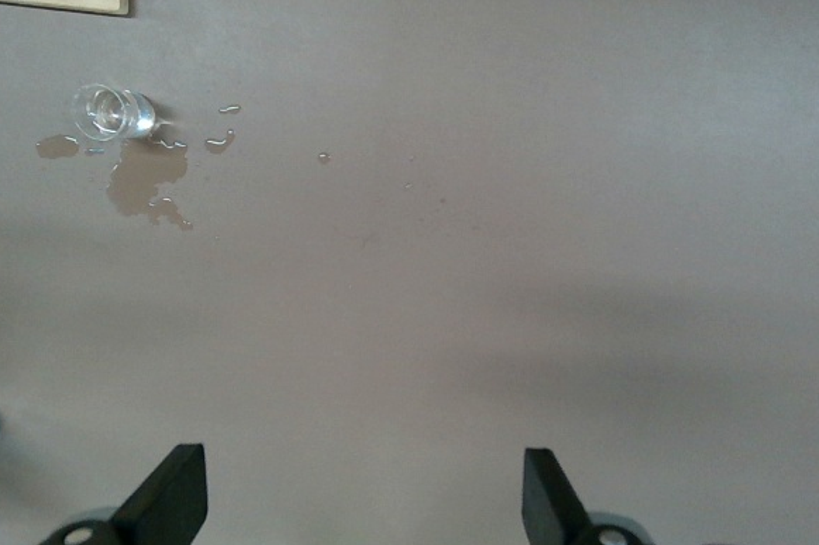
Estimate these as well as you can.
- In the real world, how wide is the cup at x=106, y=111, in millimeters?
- That'd be about 49 mm.
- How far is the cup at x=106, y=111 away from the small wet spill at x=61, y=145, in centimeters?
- It comes to 6.0 cm.
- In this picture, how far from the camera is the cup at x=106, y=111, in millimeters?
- I'd estimate 535 mm.
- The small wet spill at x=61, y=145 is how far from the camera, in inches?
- Its depth is about 21.4 in.
